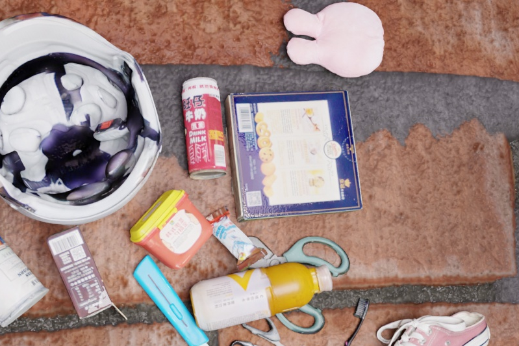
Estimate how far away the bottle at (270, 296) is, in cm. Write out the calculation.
Edge pixels: (193, 308), (331, 276)
Real span ≈ 19.2 cm
Span in the image = √((331 − 193)² + (308 − 276)²) = 142 px
Focal length ≈ 600 px
Distance = focal length × real span / span in the image = 600 × 19.2 / 142 = 81.1 cm
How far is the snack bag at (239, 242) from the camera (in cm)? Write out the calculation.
Edge pixels: (216, 210), (253, 263)
Real span ≈ 8.9 cm
Span in the image = √((253 − 216)² + (263 − 210)²) = 65 px
Distance = focal length × real span / span in the image = 600 × 8.9 / 65 = 82.2 cm
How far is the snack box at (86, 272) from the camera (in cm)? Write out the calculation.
Edge pixels: (75, 226), (124, 319)
Real span ≈ 13.1 cm
Span in the image = √((124 − 75)² + (319 − 226)²) = 105 px
Distance = focal length × real span / span in the image = 600 × 13.1 / 105 = 74.9 cm
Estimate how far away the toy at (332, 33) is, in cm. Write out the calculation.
Edge pixels: (287, 43), (384, 43)
Real span ≈ 14.5 cm
Span in the image = 384 − 287 = 97 px
Distance = focal length × real span / span in the image = 600 × 14.5 / 97 = 89.7 cm
